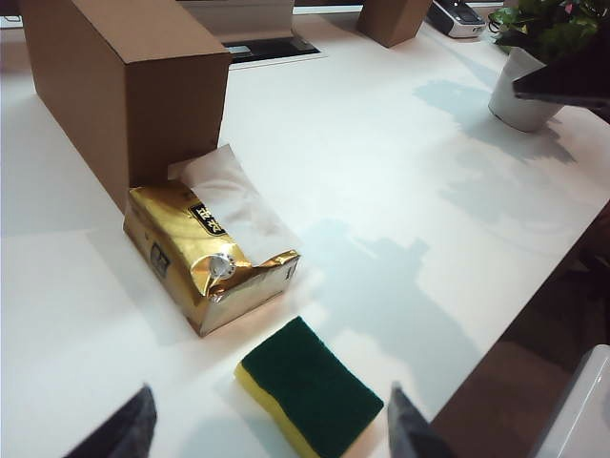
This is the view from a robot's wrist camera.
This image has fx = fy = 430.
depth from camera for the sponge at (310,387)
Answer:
340 millimeters or so.
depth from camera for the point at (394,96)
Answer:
819 millimeters or so.
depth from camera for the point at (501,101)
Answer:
884 millimeters or so.
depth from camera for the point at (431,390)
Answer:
405 millimeters or so.
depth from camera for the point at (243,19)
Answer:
786 millimeters or so.
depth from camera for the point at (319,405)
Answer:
332 millimeters or so.
